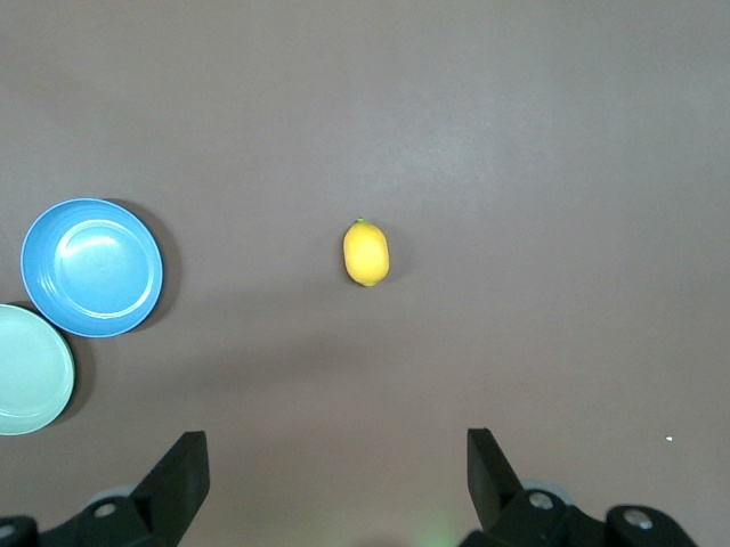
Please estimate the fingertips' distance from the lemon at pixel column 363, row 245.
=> ~43.3 centimetres
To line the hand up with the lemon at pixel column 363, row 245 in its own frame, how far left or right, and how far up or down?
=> 0.9 centimetres right; 5.0 centimetres up
